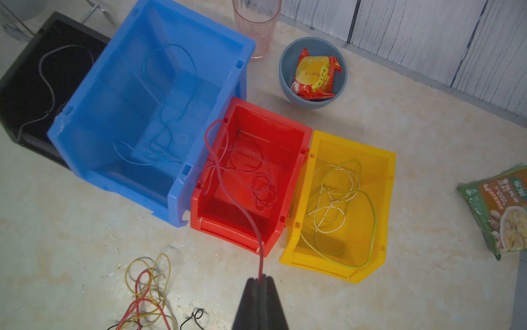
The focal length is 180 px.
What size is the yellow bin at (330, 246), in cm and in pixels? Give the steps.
Actual span ≈ 18.1 cm
Edge pixels: (326, 273), (361, 144)
Span in the image = √((361 − 326)² + (273 − 144)²) = 134 px
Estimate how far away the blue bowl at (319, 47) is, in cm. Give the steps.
Actual span ≈ 12.2 cm
Edge pixels: (311, 37), (315, 108)
Span in the image = √((315 − 311)² + (108 − 37)²) = 71 px
Depth = focal length × actual span ÷ span in the image = 180 × 12.2 ÷ 71 = 30.9 cm
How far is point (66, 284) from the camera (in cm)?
27.6
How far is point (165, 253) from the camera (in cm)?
29.2
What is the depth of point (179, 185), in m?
0.20
